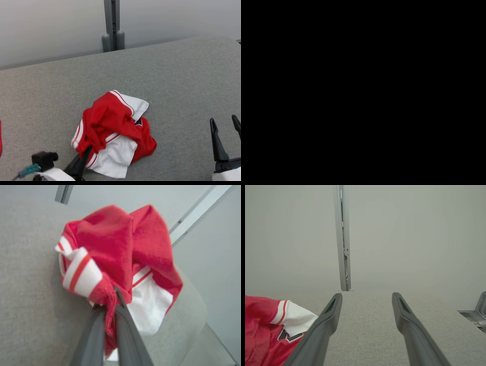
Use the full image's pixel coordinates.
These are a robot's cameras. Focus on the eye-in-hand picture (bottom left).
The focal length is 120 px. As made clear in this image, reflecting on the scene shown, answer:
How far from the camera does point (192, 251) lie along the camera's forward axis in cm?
106.9

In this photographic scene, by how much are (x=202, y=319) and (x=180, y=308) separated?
0.096m

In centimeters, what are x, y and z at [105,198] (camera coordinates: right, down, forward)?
(-8.5, -41.9, 65.5)

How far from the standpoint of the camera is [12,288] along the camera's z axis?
10.7cm

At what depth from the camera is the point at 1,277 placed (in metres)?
0.105

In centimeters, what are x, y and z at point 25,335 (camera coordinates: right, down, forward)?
(-8.0, 5.1, 9.8)

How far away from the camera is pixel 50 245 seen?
15.7cm

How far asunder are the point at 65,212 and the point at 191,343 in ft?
1.158

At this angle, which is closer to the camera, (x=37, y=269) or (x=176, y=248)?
(x=37, y=269)

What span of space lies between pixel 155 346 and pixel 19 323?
17.7cm

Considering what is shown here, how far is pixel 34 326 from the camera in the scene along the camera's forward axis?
10.4 cm

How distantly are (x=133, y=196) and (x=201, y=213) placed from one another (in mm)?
625

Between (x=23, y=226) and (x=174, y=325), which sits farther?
(x=174, y=325)

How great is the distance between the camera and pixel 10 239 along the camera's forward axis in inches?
5.05

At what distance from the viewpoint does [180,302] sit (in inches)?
12.07

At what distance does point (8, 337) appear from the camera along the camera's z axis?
0.090 metres

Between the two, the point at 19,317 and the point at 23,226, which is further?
the point at 23,226
